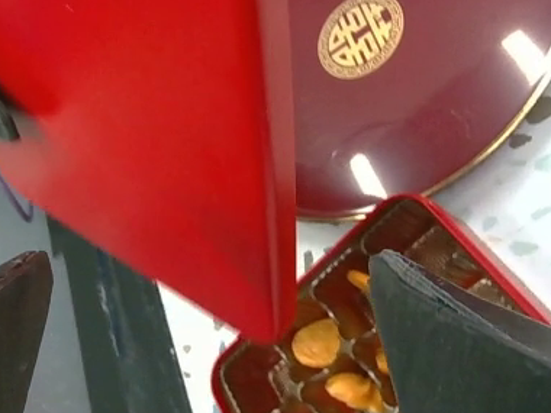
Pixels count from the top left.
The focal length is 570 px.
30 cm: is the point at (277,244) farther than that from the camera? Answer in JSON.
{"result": false}
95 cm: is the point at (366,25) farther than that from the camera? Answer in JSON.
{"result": false}
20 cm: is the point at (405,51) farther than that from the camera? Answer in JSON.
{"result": true}
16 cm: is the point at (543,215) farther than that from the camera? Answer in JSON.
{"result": true}
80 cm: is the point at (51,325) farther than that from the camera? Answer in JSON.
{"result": false}
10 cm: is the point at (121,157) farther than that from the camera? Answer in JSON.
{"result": true}
